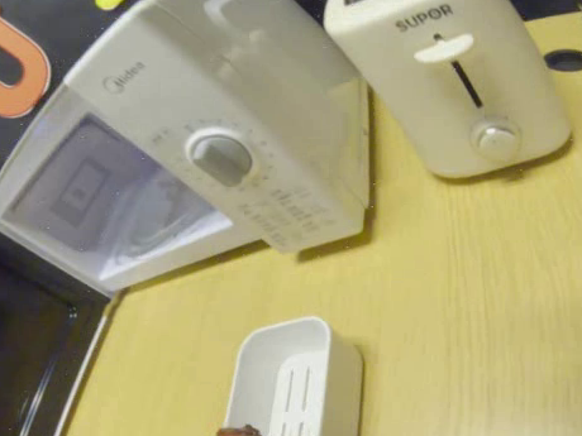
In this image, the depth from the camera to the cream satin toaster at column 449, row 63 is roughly 227 millimetres.
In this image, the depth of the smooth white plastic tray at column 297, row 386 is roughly 247 millimetres.
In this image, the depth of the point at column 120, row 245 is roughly 494 millimetres.
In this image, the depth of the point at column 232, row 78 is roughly 229 millimetres.
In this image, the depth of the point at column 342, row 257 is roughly 341 millimetres.
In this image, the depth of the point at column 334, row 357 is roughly 212 millimetres.
